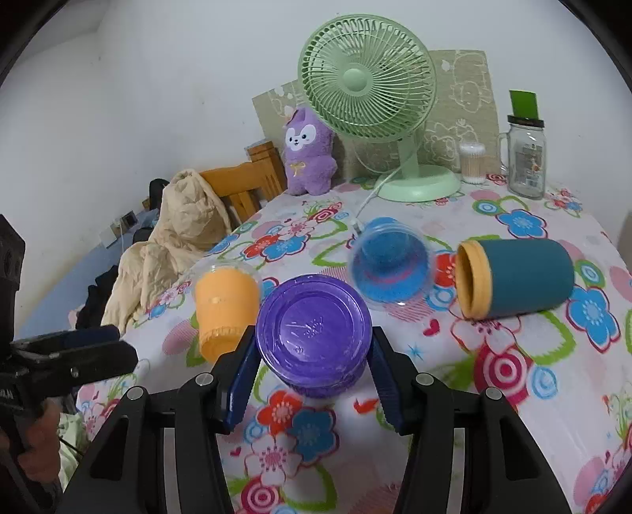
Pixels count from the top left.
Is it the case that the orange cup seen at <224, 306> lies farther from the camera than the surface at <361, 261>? No
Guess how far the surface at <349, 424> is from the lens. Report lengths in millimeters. Approximately 139 mm.
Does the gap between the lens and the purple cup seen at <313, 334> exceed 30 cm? No
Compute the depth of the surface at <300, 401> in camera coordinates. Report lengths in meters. 0.164 m, roughly.
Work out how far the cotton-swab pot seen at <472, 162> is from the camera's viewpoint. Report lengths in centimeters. Approximately 35.4 cm.
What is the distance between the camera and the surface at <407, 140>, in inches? It's roughly 14.5 in from the lens.
